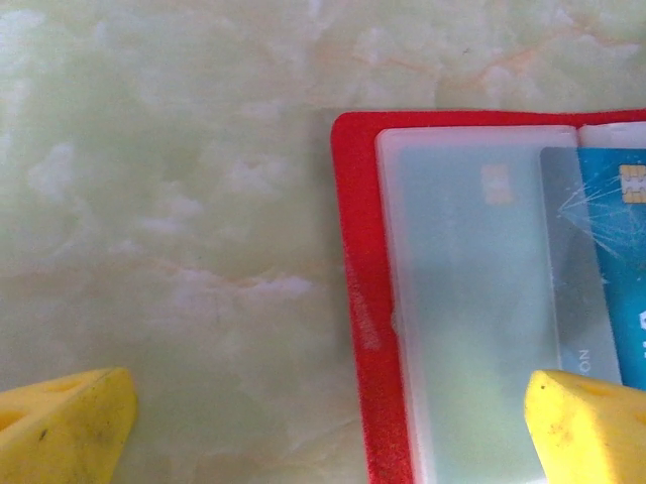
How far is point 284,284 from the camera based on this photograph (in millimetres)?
104

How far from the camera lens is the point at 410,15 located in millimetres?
120

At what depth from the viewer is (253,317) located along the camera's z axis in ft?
0.333

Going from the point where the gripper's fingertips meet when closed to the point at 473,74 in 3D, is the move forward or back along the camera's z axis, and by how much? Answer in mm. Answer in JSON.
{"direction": "forward", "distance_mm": 25}

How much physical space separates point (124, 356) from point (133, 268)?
0.022 metres

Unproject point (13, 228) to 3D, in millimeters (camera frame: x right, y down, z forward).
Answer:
(-76, -3, 97)

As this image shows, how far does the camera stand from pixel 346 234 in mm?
106

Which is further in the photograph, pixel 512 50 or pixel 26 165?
pixel 512 50

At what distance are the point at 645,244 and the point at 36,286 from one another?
15.8cm

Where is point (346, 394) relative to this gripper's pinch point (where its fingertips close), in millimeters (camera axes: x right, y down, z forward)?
(5, 10, 7)

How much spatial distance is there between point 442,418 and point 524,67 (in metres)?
0.108

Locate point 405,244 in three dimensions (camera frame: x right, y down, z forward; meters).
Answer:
(0.022, 0.001, 0.106)

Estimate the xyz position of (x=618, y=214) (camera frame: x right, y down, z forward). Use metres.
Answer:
(0.081, -0.008, 0.108)

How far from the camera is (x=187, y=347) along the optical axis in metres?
0.098

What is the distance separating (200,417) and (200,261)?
38mm

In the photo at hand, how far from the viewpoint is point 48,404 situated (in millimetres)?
72

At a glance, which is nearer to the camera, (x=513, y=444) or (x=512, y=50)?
(x=513, y=444)

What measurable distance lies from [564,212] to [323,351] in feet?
0.251

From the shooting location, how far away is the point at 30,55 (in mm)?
103

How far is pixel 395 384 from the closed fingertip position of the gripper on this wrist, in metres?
0.021

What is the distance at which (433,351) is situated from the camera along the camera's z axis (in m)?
0.104

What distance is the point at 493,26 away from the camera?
0.405ft

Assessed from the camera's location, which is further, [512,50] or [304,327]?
[512,50]

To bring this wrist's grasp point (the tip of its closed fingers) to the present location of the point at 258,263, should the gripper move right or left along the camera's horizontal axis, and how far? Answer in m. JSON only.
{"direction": "left", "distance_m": 0.018}
